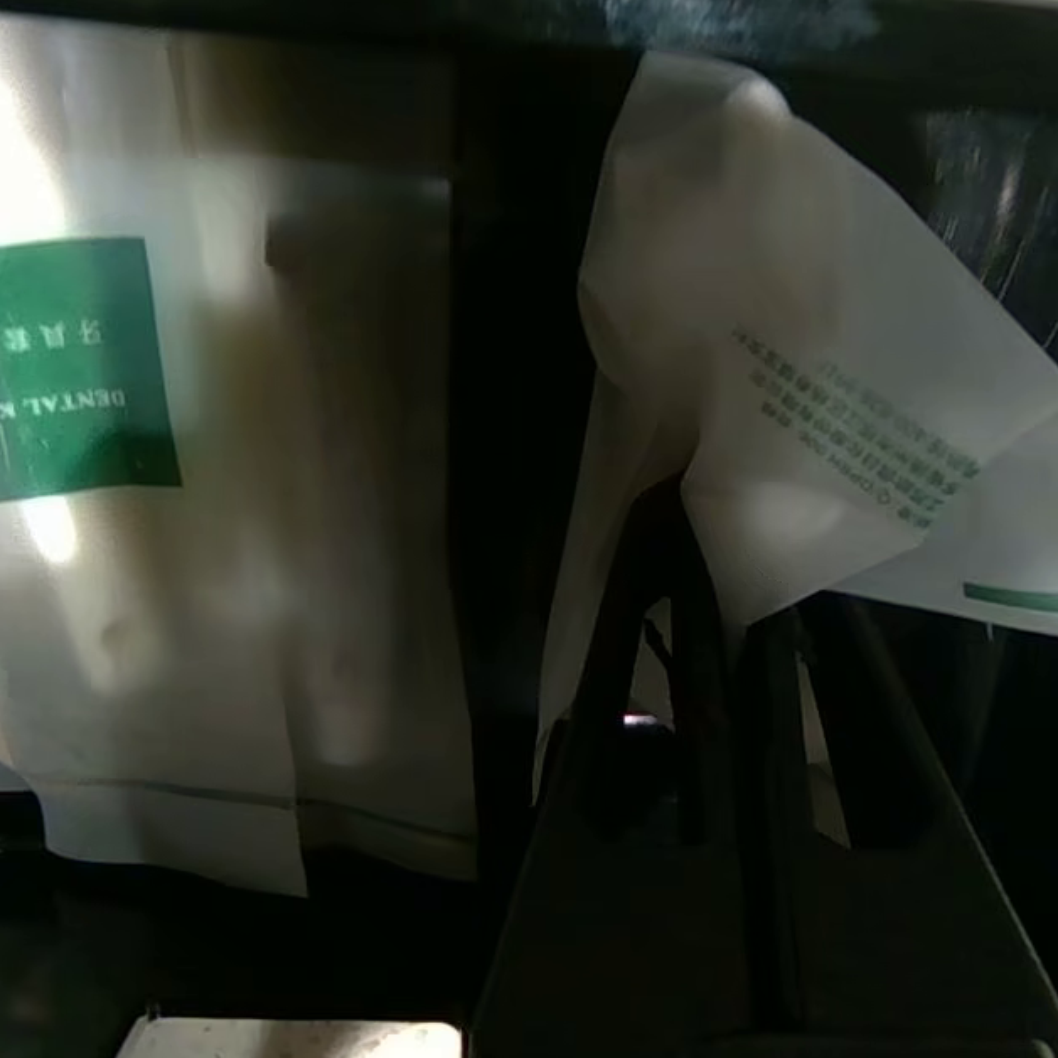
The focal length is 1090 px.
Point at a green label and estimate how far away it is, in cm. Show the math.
Location: (27, 324)
Edges: (18, 245), (39, 495)
Size in pixels = √((39 − 18)² + (495 − 245)²) = 251 px
Actual size ≈ 2.8 cm
Depth = focal length × actual size ÷ size in pixels = 1090 × 2.8 ÷ 251 = 12.2 cm
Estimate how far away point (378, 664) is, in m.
0.14
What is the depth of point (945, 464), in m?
0.10
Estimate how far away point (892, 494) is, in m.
0.10
